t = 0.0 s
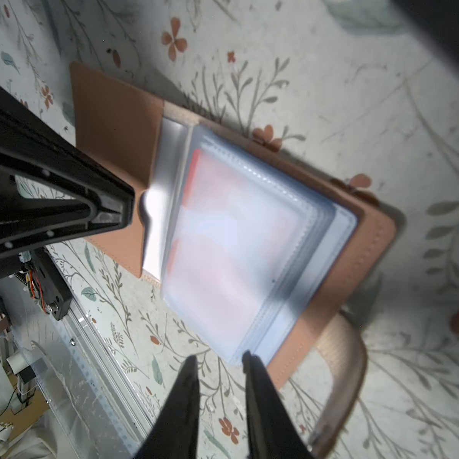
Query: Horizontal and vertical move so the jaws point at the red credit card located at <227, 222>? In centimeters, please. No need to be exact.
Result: right 0cm and up 4cm
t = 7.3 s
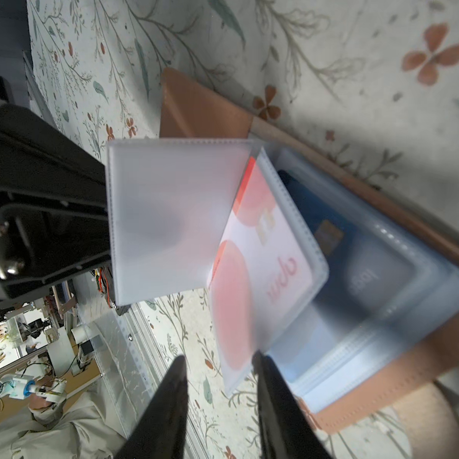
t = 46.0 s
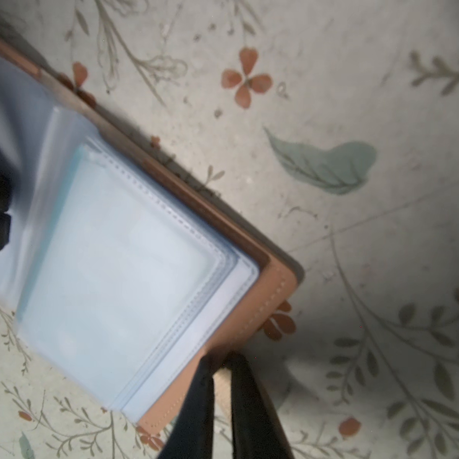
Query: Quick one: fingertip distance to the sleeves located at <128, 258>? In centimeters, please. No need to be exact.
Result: about 5cm
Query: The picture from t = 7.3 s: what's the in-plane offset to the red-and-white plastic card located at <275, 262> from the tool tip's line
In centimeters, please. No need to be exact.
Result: right 2cm and up 4cm
